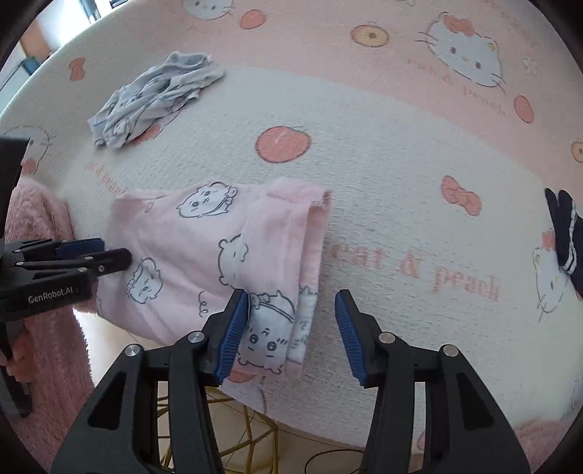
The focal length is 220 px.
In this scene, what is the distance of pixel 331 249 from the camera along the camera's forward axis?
177mm

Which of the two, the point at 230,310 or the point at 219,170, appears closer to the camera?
the point at 230,310

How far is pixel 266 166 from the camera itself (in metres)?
0.213

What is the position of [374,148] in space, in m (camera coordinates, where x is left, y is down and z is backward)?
(-0.088, -0.099, -0.212)

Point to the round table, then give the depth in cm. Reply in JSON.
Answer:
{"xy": [383, 175], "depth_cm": 19.9}

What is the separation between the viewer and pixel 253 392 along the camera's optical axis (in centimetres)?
14.0

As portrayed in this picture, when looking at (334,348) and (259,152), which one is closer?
(334,348)

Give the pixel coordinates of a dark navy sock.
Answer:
(563, 234)

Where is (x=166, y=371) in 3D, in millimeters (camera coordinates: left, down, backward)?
(44, 46, -61)

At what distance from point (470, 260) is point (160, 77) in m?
0.455

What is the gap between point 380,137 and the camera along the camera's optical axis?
0.217 meters

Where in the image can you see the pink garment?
(204,255)

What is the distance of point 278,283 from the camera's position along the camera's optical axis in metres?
0.108

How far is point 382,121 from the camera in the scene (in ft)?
0.744

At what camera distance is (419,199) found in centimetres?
18.7

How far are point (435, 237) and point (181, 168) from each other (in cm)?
26.9

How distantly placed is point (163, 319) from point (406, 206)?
21.8cm

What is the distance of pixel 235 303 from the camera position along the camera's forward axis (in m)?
0.098

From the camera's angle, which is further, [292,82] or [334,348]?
[292,82]

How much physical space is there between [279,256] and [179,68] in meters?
0.341
